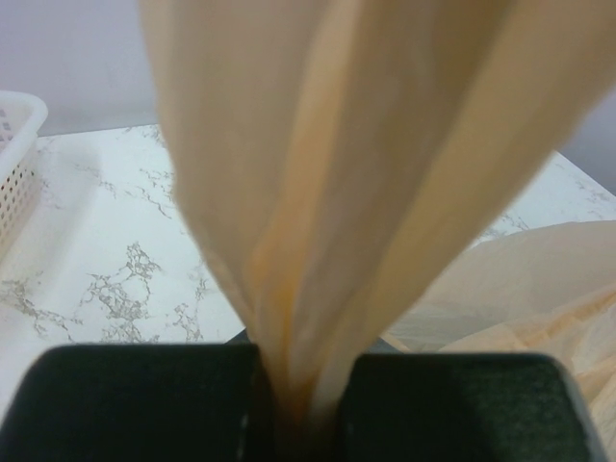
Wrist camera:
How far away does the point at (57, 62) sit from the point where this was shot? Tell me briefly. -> Maybe 46 cm.
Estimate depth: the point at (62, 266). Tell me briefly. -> Roughly 37 cm from the viewpoint.
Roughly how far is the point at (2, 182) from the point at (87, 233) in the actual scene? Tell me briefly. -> The distance is about 10 cm.
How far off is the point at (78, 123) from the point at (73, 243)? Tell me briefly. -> I'd say 22 cm.
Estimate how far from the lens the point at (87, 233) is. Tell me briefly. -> 40 cm or so.
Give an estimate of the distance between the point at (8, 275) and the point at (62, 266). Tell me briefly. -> About 4 cm apart.
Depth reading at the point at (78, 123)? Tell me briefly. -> Somewhere near 52 cm.
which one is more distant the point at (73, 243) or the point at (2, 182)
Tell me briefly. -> The point at (73, 243) lies farther out.
